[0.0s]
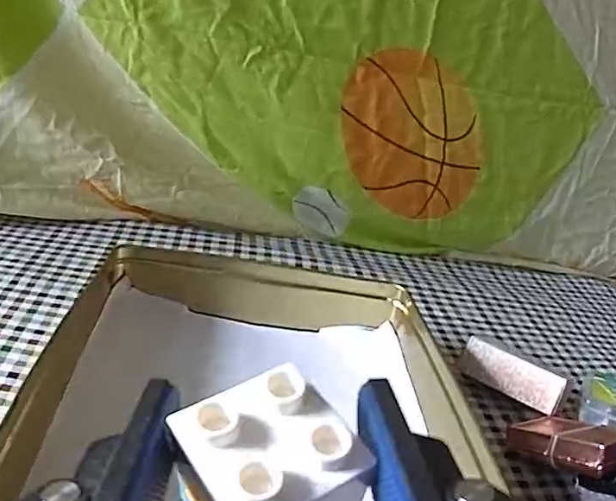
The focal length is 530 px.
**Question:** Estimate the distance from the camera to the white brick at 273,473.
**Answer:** 3.4 inches.

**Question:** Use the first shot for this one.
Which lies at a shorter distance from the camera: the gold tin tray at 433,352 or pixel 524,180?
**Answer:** Going with the gold tin tray at 433,352.

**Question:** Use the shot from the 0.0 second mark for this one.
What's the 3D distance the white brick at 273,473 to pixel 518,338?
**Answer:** I'd say 15.3 inches.

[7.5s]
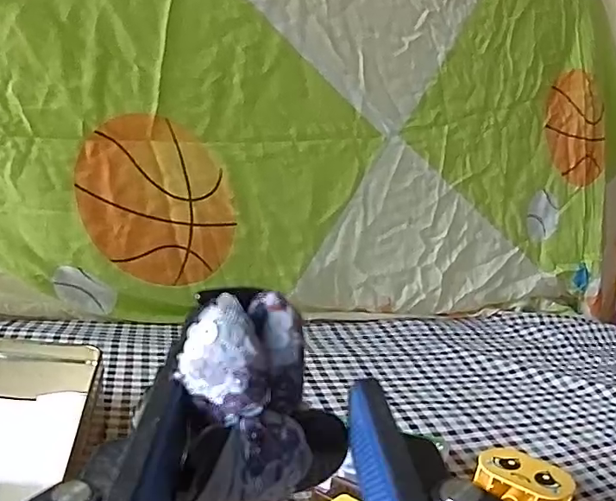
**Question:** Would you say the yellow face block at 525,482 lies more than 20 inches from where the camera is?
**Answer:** no

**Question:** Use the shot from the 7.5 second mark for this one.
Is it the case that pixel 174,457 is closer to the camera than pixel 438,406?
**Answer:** yes

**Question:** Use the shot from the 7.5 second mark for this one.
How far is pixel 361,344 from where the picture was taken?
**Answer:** 20.6 inches or so.

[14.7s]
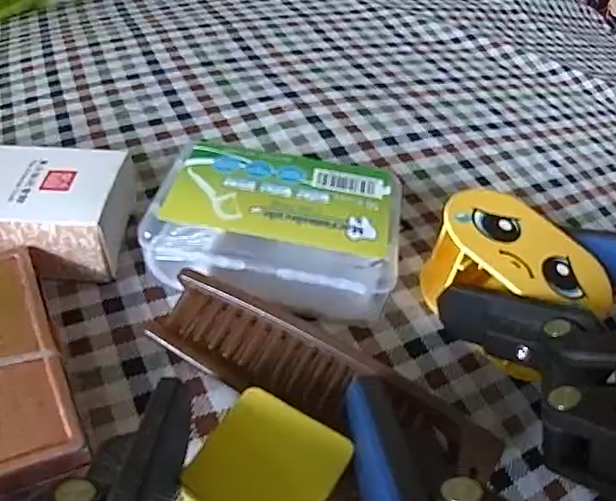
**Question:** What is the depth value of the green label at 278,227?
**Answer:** The depth is 6.1 inches.

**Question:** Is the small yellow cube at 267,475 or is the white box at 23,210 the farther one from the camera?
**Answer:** the white box

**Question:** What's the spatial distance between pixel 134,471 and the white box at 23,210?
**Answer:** Estimated: 4.0 inches.

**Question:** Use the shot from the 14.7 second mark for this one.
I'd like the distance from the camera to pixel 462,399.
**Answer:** Approximately 5.9 inches.

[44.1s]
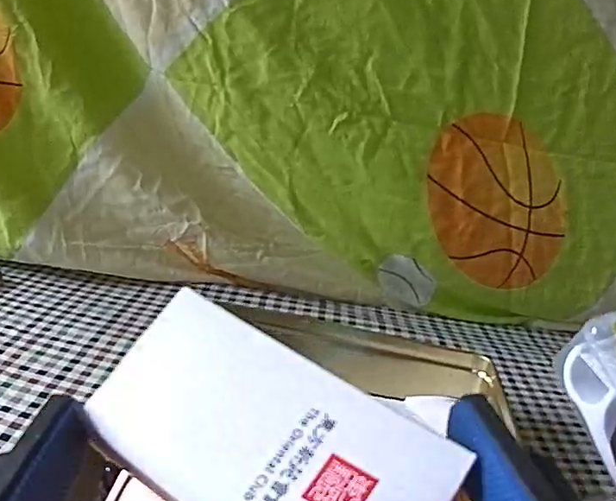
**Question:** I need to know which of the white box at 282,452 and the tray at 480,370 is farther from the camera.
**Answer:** My answer is the tray.

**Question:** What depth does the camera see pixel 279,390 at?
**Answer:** Roughly 4.1 inches from the viewpoint.

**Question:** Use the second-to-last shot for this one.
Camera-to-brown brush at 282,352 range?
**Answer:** It's roughly 5.5 inches from the lens.

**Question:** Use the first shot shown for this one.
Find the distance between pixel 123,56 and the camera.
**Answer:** About 16.0 inches.

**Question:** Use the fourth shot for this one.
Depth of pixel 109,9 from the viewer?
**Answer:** It's 15.8 inches away.

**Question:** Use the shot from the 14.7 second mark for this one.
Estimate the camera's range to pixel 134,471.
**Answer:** It's about 3.2 inches away.

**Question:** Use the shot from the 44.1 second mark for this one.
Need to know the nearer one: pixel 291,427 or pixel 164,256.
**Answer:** Going with pixel 291,427.

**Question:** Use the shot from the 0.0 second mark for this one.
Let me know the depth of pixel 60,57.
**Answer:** Its depth is about 15.7 inches.

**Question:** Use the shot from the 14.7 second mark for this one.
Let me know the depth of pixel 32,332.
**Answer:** 5.0 inches, roughly.

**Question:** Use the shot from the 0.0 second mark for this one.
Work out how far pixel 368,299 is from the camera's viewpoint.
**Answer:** 13.9 inches, roughly.

